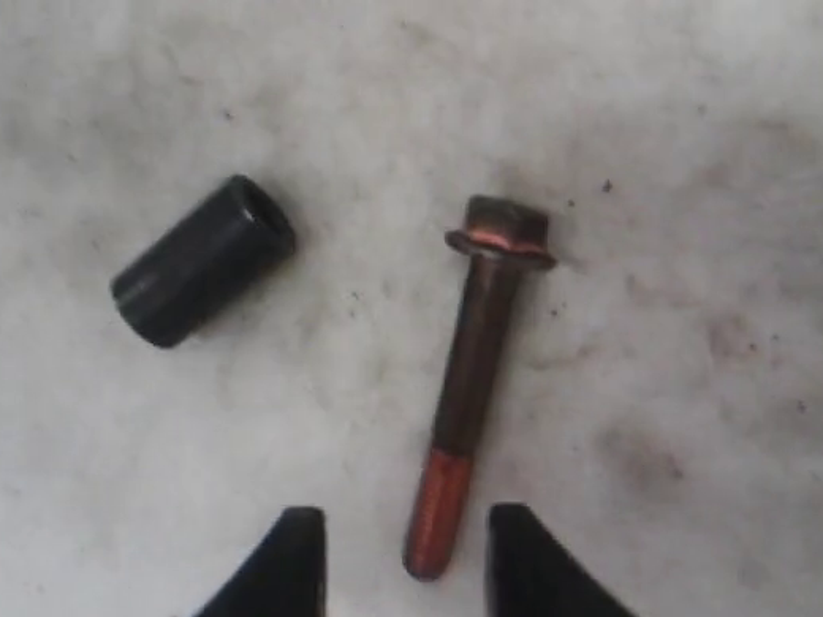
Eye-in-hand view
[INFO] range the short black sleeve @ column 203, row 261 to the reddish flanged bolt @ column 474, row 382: 2 inches
